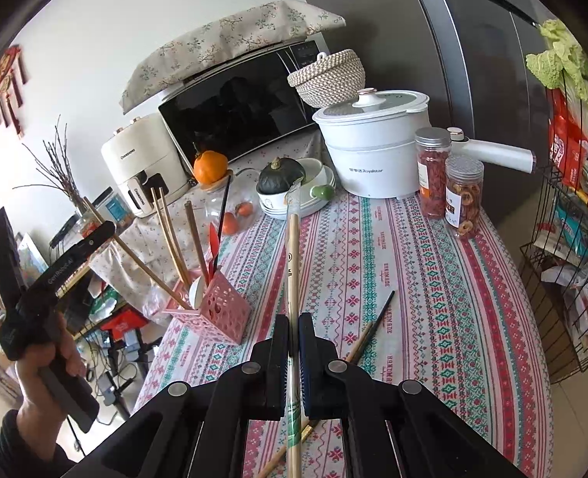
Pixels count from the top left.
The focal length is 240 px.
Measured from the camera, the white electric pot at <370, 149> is 37cm away.
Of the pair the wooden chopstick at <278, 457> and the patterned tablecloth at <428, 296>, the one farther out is the patterned tablecloth.
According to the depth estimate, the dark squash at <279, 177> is 46cm from the camera.
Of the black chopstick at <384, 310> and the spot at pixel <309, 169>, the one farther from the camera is the spot at pixel <309, 169>.
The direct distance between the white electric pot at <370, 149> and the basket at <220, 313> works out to 34cm.
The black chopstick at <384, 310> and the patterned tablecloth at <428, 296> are 6cm apart.
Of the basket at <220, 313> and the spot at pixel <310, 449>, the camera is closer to the spot at pixel <310, 449>.
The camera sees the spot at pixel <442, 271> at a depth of 28cm.
